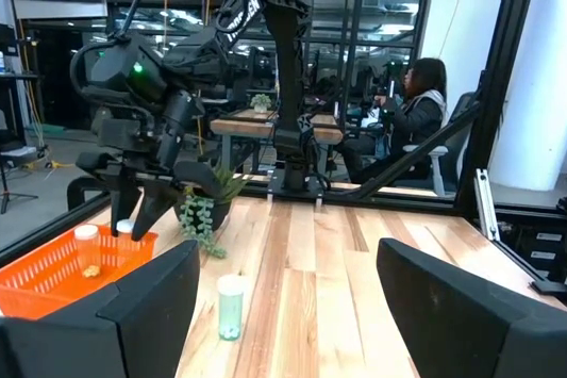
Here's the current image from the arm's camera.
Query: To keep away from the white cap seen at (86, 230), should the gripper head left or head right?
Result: right
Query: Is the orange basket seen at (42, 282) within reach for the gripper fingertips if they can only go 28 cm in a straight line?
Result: no
